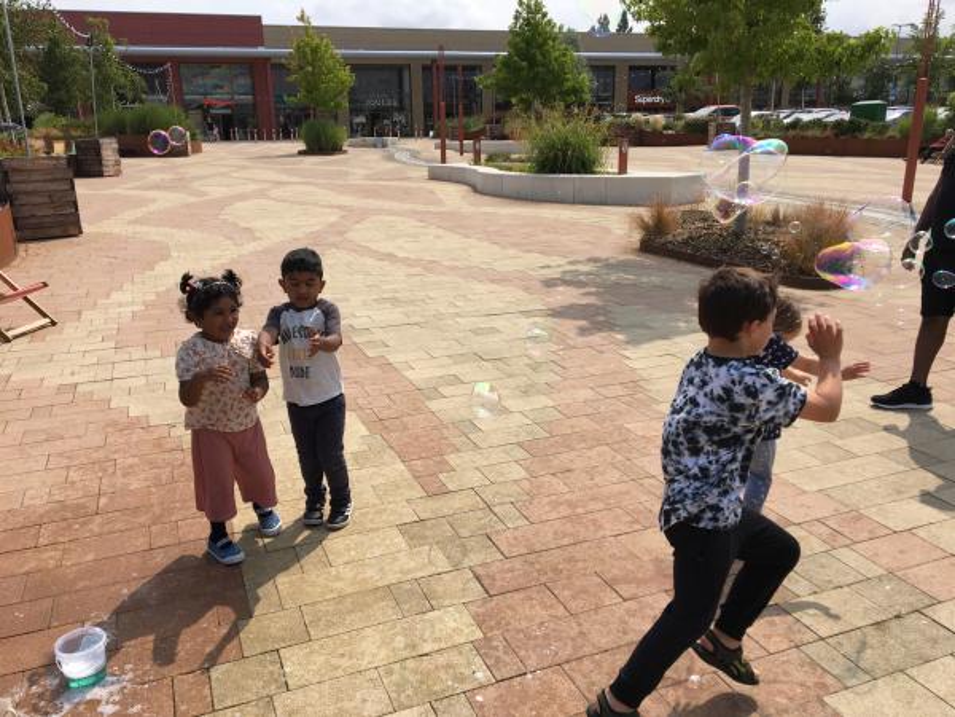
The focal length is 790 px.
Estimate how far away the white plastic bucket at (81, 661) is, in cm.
293.2
